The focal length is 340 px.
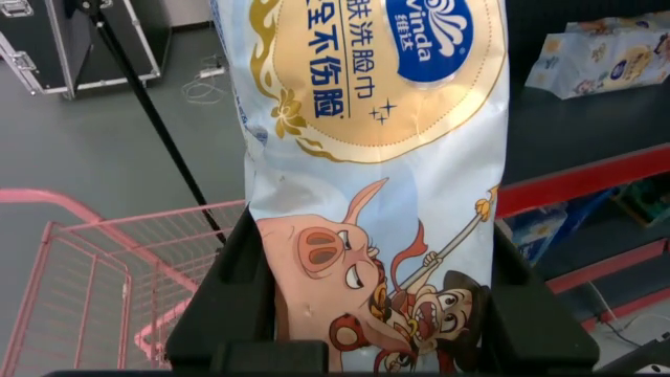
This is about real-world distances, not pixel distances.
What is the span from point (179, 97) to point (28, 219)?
1.08 m

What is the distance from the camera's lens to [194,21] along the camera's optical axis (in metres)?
2.87

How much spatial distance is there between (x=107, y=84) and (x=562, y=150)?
251.1 cm

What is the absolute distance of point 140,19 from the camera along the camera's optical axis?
2098 millimetres

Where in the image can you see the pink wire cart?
(93, 262)

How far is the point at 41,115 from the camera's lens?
2.16 metres

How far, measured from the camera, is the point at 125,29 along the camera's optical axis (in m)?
2.02

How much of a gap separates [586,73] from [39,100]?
292.8 centimetres

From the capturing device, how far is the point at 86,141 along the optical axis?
1997 mm

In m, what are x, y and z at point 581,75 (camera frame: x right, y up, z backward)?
(0.407, 0.193, -0.559)

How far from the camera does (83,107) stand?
7.227 ft

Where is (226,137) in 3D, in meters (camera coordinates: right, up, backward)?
(-0.617, 0.328, -2.018)

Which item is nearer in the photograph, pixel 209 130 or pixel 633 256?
pixel 633 256

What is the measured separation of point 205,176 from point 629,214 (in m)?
1.73

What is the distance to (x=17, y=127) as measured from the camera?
82.12 inches

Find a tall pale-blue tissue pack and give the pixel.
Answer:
(377, 178)

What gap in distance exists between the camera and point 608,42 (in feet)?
1.75

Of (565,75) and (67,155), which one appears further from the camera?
(67,155)

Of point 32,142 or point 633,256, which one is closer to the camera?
point 633,256
